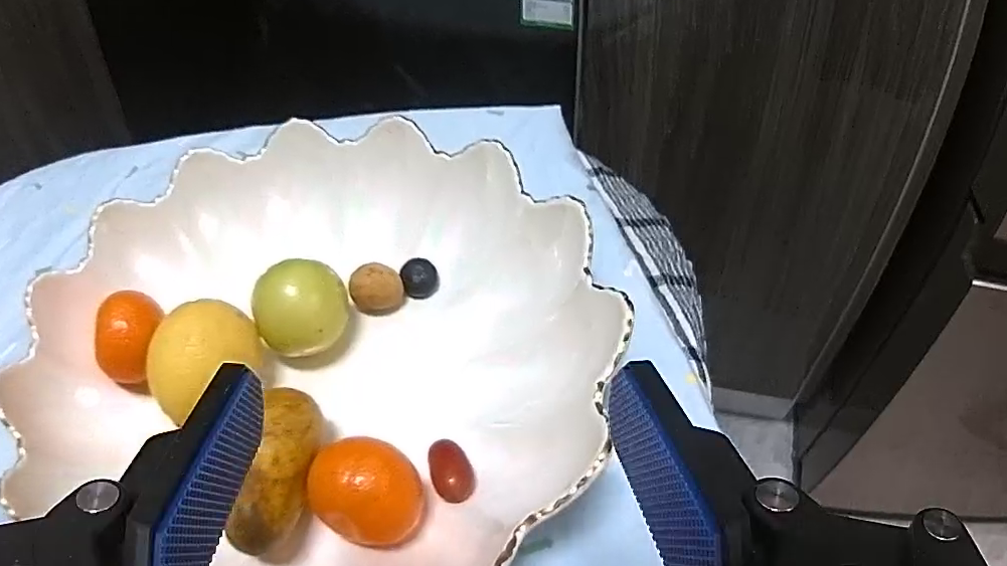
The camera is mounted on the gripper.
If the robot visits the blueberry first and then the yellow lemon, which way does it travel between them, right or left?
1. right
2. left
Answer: 2. left
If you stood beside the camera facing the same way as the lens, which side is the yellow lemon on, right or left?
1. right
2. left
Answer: 2. left
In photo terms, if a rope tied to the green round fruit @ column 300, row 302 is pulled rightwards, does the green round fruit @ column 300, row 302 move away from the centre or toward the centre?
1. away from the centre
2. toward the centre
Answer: 2. toward the centre
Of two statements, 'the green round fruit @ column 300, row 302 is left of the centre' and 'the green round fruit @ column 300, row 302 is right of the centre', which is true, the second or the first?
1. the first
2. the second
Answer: 1. the first
